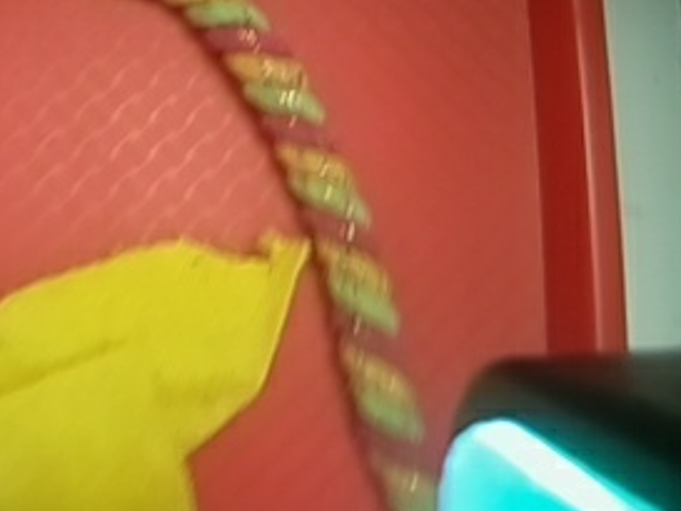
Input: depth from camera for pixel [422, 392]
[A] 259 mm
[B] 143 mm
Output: A
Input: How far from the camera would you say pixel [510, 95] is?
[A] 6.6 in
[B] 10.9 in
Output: B
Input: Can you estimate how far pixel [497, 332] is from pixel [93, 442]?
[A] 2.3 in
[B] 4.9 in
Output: B
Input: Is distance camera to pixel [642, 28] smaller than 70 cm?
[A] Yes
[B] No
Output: A
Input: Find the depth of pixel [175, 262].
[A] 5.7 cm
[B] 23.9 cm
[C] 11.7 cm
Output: B
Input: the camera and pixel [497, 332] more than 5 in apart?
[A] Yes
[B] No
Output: A
